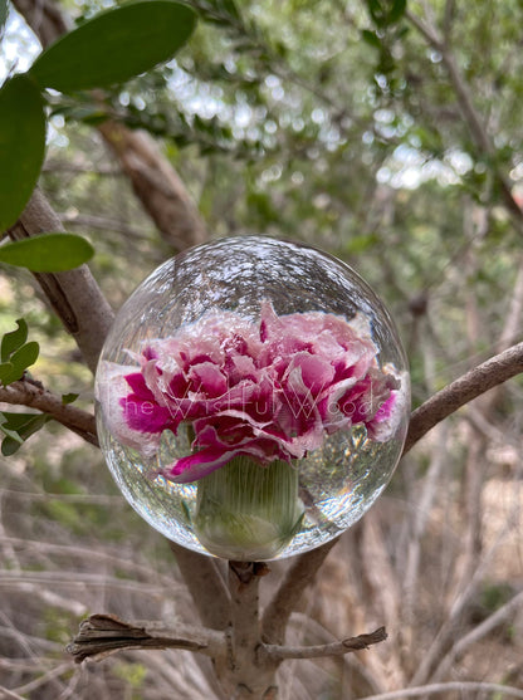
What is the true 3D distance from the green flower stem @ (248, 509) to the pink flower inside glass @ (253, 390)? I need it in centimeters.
approximately 3.1 cm
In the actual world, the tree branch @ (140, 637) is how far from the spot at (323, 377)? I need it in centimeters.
approximately 8.8 cm
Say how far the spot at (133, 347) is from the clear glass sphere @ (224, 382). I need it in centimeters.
approximately 3.1 cm
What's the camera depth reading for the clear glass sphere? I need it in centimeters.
approximately 25.6 cm
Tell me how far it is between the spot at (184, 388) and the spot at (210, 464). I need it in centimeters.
approximately 1.9 cm
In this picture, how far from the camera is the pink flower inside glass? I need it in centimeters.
approximately 25.4 cm
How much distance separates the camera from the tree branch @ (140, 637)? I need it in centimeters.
approximately 28.4 cm
